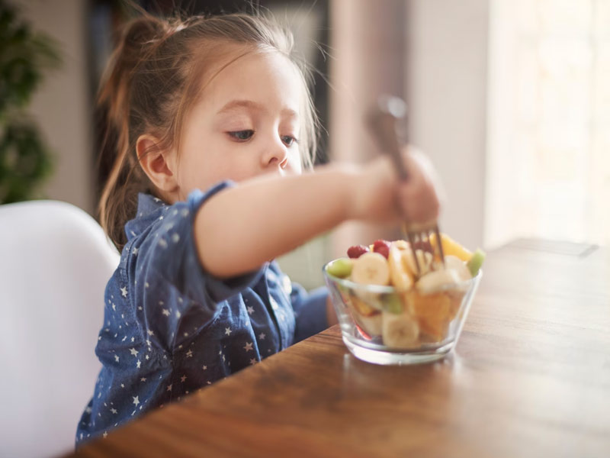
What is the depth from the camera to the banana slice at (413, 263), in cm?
54.2
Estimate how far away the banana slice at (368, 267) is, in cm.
53.5
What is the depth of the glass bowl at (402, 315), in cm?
53.8
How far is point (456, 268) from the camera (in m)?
0.558
